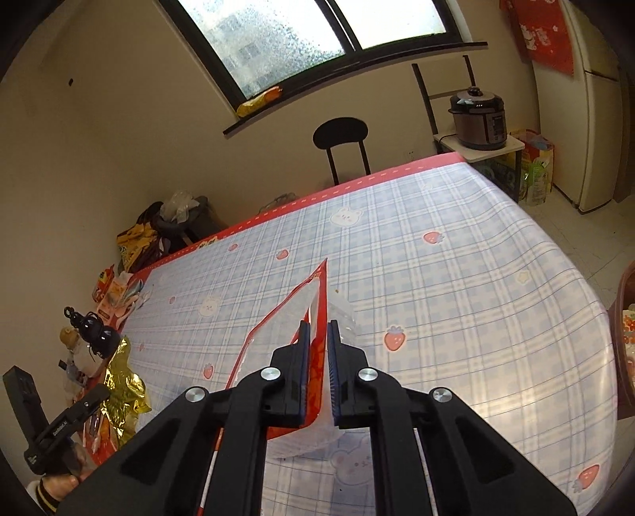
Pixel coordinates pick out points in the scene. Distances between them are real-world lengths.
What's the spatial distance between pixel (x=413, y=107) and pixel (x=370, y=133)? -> 29.5 cm
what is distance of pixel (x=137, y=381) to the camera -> 17.4 cm
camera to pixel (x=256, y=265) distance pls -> 48.1 cm
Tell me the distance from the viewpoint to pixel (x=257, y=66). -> 96.4 cm
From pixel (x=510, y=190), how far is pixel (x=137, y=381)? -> 166.3 cm
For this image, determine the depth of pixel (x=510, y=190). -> 103.8 cm
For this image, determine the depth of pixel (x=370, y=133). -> 116.3 cm
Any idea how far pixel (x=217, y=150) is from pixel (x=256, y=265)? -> 104.5 cm
